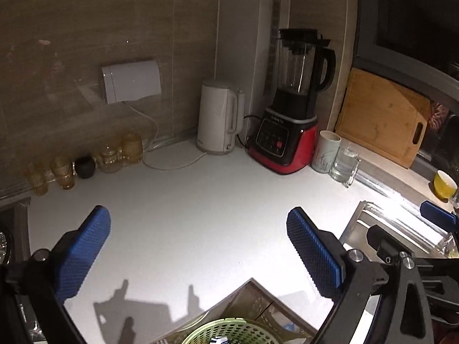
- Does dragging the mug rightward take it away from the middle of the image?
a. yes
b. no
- a
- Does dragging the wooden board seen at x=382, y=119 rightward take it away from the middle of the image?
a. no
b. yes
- b
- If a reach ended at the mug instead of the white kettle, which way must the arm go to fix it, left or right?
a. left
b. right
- a
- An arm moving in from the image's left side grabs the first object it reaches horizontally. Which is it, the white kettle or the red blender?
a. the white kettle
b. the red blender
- a
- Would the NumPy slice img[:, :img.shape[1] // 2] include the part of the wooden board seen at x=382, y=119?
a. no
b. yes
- a
